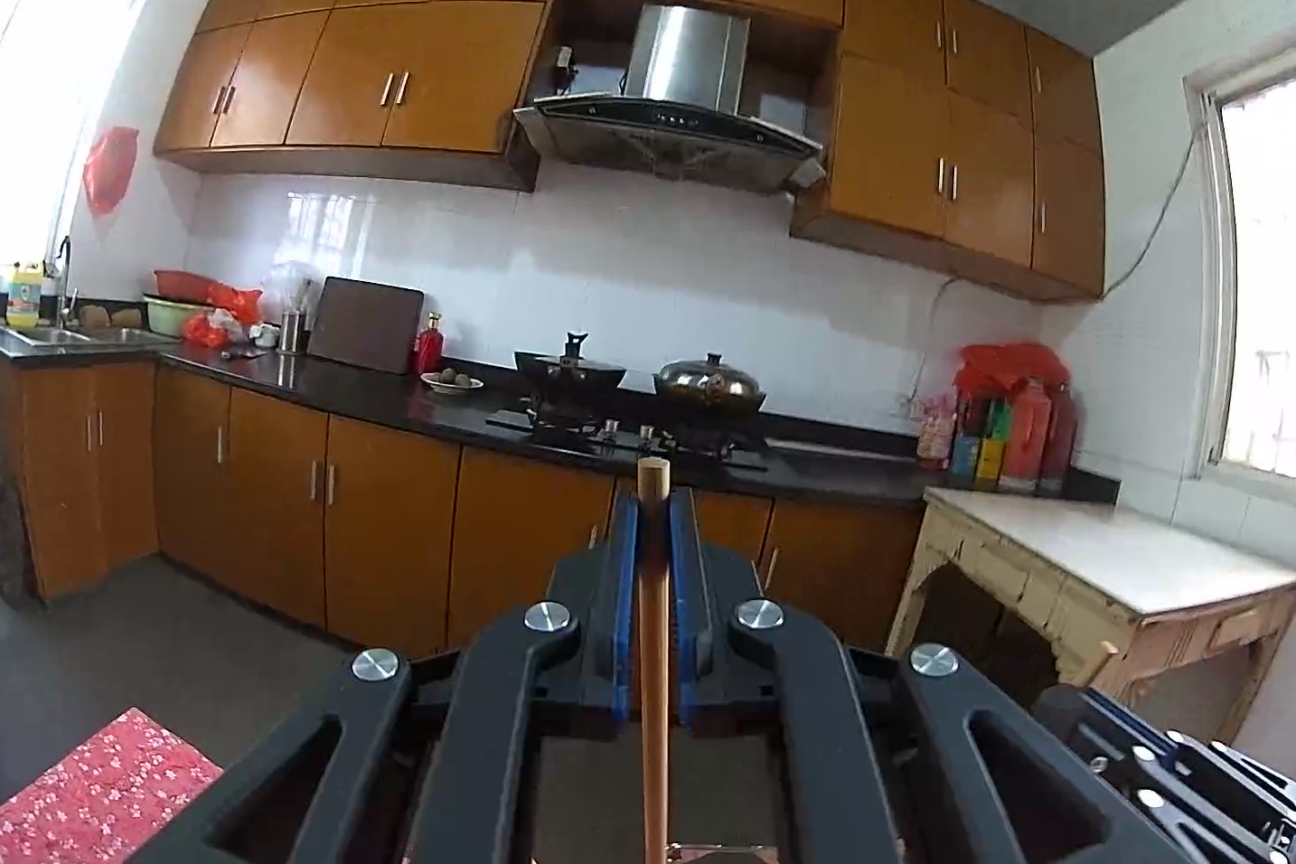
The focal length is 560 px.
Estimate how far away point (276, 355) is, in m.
1.544
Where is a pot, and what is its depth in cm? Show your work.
Location: (709, 385)
Edges: (661, 369), (764, 395)
Size in the image = √((764 - 661)² + (395 - 369)²) = 106 px
Actual size ≈ 28.1 cm
Depth = focal length · actual size / size in the image = 560 · 28.1 / 106 = 148.5 cm
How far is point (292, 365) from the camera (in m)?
1.467
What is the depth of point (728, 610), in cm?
8.2
